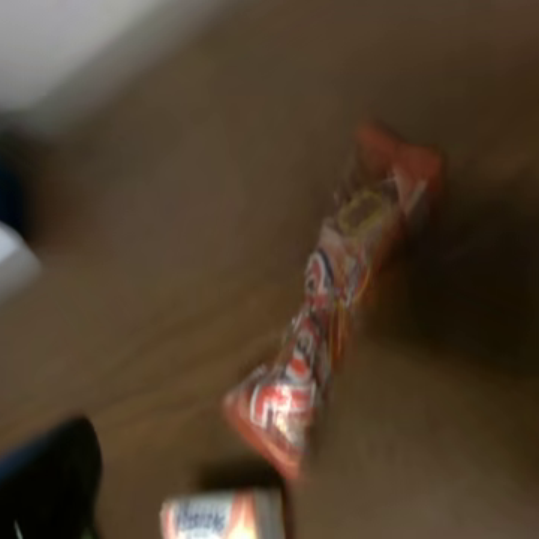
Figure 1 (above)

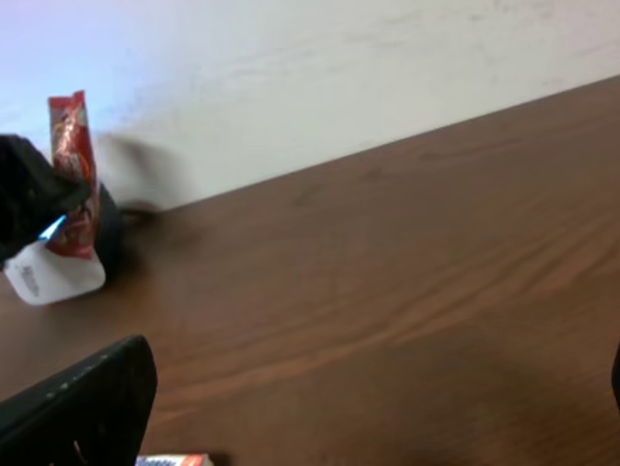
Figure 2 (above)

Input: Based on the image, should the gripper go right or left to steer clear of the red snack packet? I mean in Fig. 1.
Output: left
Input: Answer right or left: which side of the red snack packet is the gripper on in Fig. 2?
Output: right
